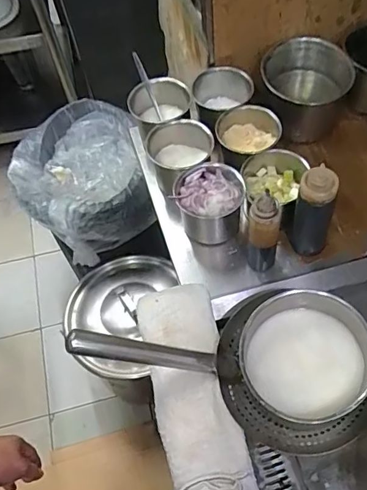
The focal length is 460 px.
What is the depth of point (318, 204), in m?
0.704
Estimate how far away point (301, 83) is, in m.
0.827
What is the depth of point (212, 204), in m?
0.739
